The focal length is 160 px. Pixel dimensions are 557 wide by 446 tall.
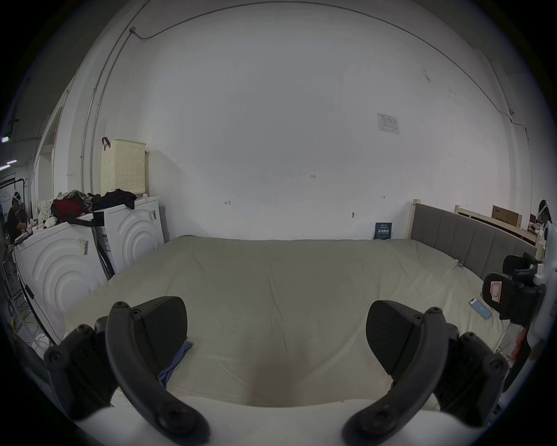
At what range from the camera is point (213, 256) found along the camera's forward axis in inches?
34.37

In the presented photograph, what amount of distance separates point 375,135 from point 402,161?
33.0 centimetres

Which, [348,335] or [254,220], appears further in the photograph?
[254,220]

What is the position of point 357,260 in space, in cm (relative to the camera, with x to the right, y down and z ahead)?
(43.5, 20.3, 82.7)

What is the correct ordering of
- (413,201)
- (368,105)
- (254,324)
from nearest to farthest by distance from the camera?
(254,324)
(368,105)
(413,201)

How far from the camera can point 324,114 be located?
1022 millimetres

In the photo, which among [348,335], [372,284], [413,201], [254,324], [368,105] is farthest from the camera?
[413,201]

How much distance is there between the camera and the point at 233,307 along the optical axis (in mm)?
502

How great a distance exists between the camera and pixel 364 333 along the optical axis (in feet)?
1.221

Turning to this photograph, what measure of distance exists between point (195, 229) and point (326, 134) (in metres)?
1.283

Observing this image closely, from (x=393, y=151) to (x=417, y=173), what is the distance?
12.94 inches

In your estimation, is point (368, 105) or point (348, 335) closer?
point (348, 335)

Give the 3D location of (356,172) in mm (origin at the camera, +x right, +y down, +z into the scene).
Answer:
(588, -389, 1122)

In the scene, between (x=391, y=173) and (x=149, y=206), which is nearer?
(x=149, y=206)

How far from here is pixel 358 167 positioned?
3.645 ft

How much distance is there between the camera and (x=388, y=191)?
1143 millimetres

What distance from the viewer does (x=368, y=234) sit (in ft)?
4.056

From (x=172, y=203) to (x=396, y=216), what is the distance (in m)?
1.934

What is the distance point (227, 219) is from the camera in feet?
4.077

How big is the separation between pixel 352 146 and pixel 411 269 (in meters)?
0.931

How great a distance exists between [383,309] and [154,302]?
122mm

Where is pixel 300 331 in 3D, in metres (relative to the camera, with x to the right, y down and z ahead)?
(0.063, 0.313, 0.410)

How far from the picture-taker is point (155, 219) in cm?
105.9
